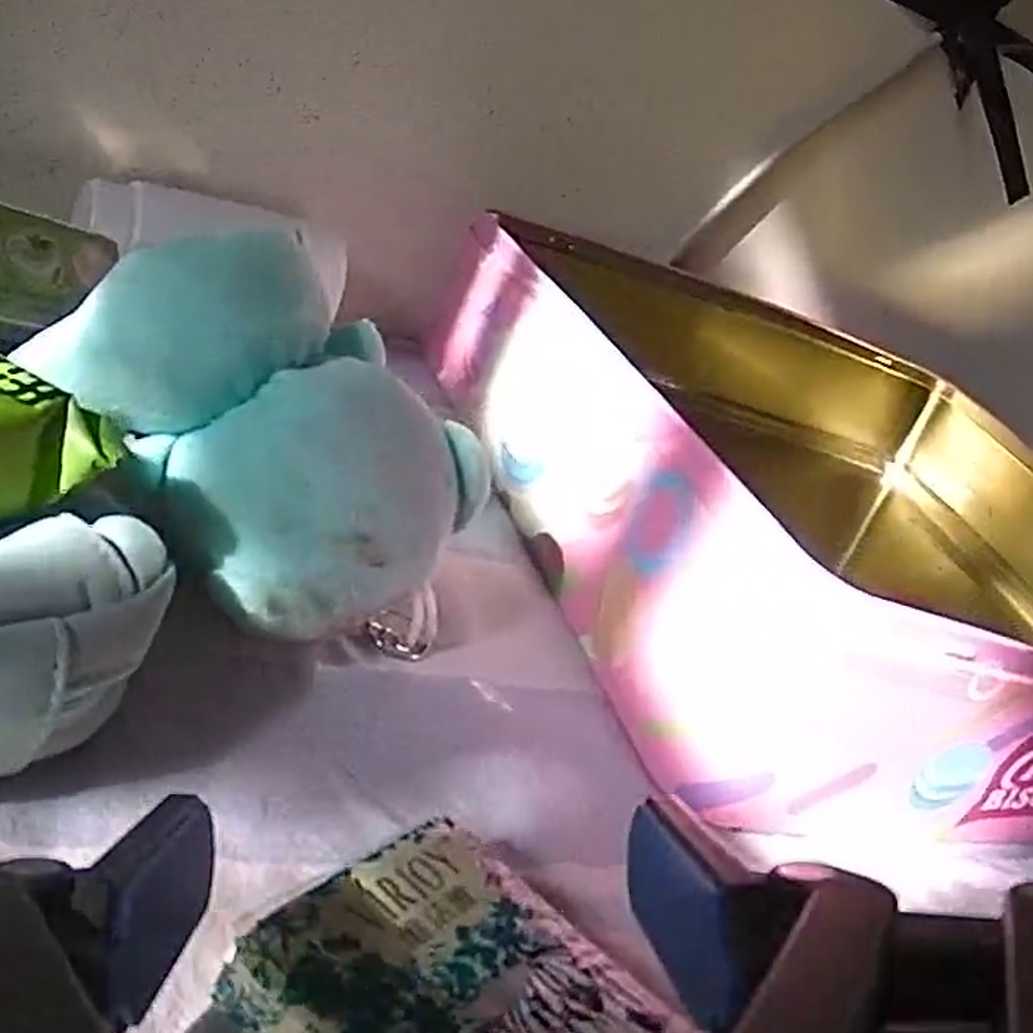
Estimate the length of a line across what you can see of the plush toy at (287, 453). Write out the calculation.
Actual span ≈ 10.5 cm
Opposite edges: (121, 259), (409, 596)
Span in the image = √((409 - 121)² + (596 - 259)²) = 443 px
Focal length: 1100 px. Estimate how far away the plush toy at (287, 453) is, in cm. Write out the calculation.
Depth = focal length · actual span / span in the image = 1100 · 10.5 / 443 = 26.1 cm
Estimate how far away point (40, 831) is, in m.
0.187
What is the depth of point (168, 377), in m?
0.245
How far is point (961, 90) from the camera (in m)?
0.486
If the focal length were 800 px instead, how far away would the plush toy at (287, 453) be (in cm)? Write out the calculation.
Depth = focal length · actual span / span in the image = 800 · 10.5 / 443 = 19.0 cm
